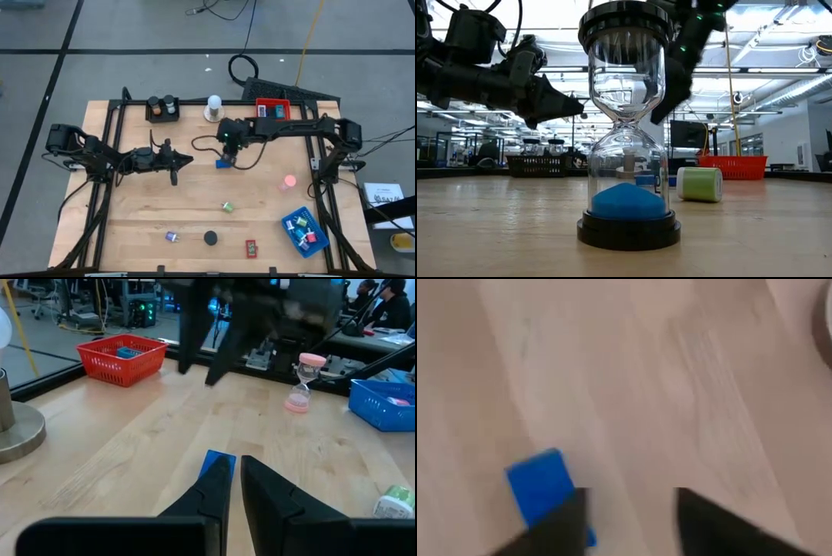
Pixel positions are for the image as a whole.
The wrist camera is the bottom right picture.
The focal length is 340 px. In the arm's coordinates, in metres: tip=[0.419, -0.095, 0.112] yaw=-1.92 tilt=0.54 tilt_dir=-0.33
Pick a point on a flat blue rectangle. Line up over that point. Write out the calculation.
Flat blue rectangle: pixel (547, 489)
Where the gripper would land: (616, 502)
Offset right in the image ≈ -0.039 m
Offset up in the image ≈ 0.006 m
Image right, in the arm's axes = (cos(yaw), sin(yaw)) = (cos(-1.92), sin(-1.92)) = (-0.342, -0.940)
Image up, in the arm's axes = (-sin(yaw), cos(yaw)) = (0.940, -0.342)
Move = offset right · image right + offset up · image up = -0.039 · (-0.342, -0.940) + 0.006 · (0.940, -0.342) = (0.019, 0.035) m
Target = tip + move = (0.419, -0.095) + (0.019, 0.035) = (0.438, -0.060) m
Distance to move = √(0.019² + 0.035²) = 0.040 m
Lined up already (within 0.02 m)? 0.040 ≥ 0.02, so no
